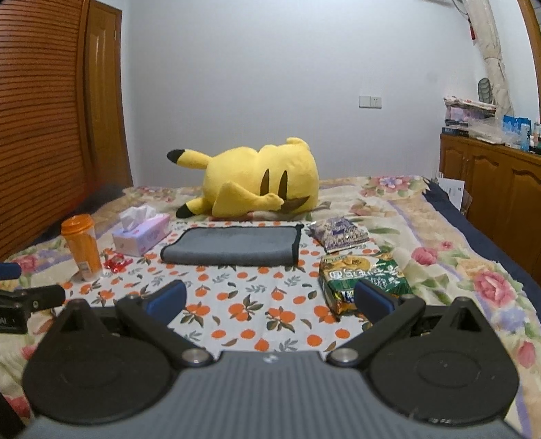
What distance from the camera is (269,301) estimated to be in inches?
15.95

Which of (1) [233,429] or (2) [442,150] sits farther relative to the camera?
(2) [442,150]

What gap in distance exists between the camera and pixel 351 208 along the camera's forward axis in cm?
84.1

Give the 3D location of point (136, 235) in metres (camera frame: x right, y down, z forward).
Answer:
(-0.322, 0.037, 0.550)

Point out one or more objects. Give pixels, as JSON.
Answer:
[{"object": "green snack bag", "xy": [364, 276]}]

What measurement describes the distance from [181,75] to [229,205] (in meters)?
1.55

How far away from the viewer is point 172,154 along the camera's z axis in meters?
0.83

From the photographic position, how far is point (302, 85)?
1630 millimetres

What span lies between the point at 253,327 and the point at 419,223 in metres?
0.61

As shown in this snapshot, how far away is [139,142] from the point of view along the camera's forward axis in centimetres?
192.5

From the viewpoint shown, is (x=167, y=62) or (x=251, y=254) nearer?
(x=251, y=254)

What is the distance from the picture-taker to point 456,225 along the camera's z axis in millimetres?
654

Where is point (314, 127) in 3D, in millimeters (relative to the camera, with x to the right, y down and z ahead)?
(317, -667, 1729)

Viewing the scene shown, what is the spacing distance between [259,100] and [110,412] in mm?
1907

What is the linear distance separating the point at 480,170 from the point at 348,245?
50.18 inches

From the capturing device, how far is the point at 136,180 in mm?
2058

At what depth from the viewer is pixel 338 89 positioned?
160.3 centimetres

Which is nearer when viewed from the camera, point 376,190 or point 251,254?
point 251,254
